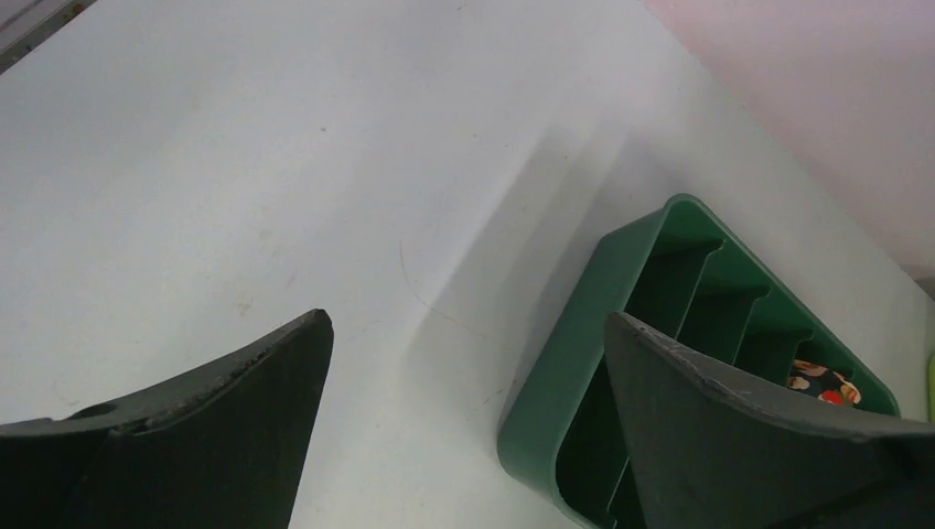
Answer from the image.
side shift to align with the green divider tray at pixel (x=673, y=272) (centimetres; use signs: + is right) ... +16.3
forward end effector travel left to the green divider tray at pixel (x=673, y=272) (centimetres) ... 15.1
